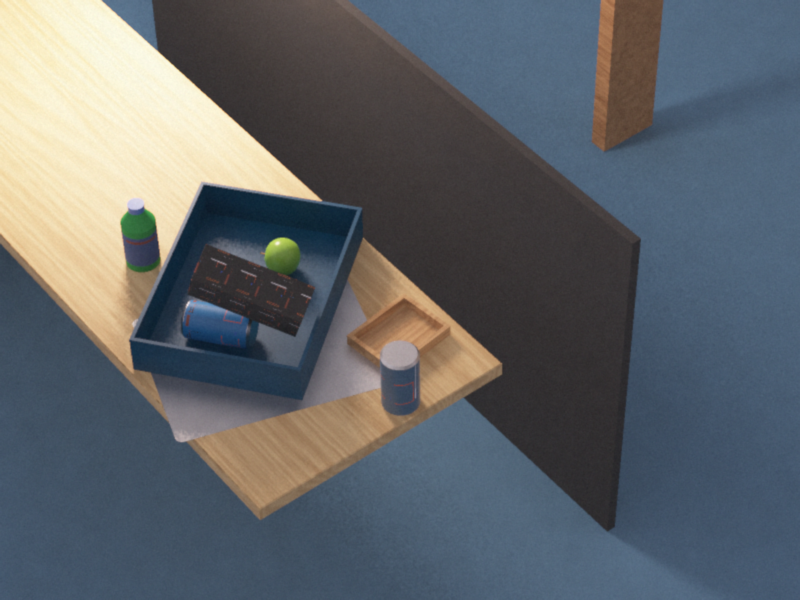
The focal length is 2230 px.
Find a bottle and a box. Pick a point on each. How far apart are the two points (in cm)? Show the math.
Bottle: at (140, 237), depth ≈ 389.9 cm
Box: at (250, 290), depth ≈ 372.1 cm
Offset across the image ≈ 22.5 cm
Depth offset = 389.9 - 372.1 = 17.8 cm
Distance = √(offset across the image² + depth offset²) = √(22.5² + 17.8²) = 28.7 cm
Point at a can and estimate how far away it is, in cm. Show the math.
Pixel: (400, 378)
Edge pixels: (380, 378), (419, 378)
Size in pixels = 419 - 380 = 39 px
True size ≈ 6.4 cm
Depth = focal length · true size / size in pixels = 2230 · 6.4 / 39 = 365.9 cm
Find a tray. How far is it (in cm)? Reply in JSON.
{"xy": [398, 327], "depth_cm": 385.6}
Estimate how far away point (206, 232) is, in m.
4.025
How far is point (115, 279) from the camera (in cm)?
395.0
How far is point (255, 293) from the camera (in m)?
3.721
